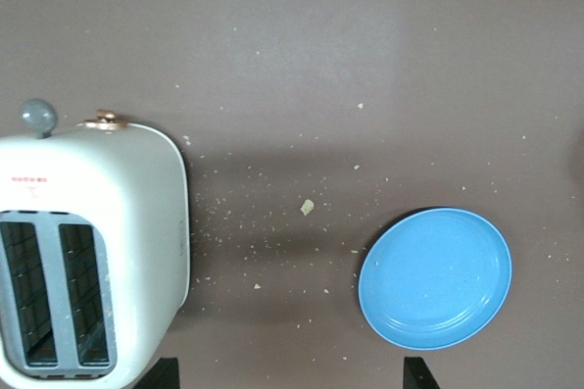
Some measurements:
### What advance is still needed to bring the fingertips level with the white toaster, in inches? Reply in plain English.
In the gripper's forward direction, the gap from the tips to the white toaster measures 6.4 inches.

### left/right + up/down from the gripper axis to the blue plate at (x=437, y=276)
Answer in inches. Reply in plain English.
To center the blue plate at (x=437, y=276) on the tool axis, the gripper moves 6.6 inches right and 1.5 inches down.

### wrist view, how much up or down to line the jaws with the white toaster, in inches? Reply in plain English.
Looking through the wrist camera, the vertical separation between the gripper's forward line and the white toaster is 0.3 inches up.

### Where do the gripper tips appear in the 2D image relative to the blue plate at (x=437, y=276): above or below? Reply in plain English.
In the 2D image, the gripper tips are below the blue plate at (x=437, y=276).

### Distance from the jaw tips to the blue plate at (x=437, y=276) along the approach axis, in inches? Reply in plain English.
In the gripper's forward direction, the gap from the tips to the blue plate measures 13.0 inches.

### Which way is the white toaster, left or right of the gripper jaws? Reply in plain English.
To reach the white toaster, the hand has to go left.

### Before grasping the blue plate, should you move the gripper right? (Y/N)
Y

